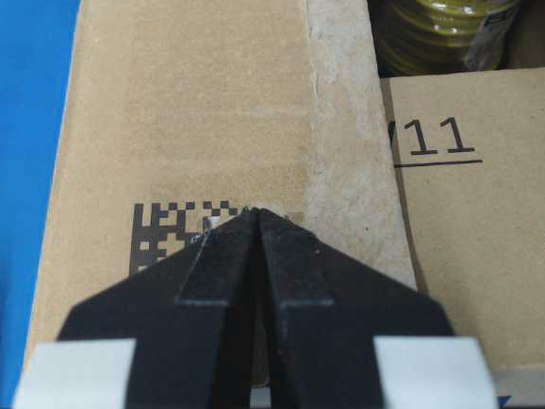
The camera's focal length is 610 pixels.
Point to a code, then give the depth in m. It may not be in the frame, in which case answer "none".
172,225, 0.164 metres
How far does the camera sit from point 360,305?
approximately 0.096 metres
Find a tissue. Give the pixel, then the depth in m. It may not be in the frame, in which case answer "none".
none
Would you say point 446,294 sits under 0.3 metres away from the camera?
yes
